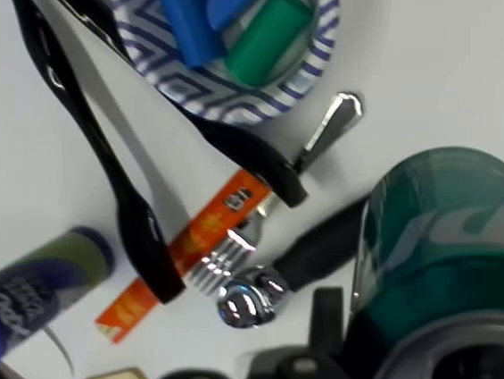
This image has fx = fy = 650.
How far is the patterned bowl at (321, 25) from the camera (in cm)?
42.8
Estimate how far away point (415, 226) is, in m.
0.166
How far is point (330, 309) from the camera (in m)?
0.148
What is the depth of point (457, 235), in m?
0.155
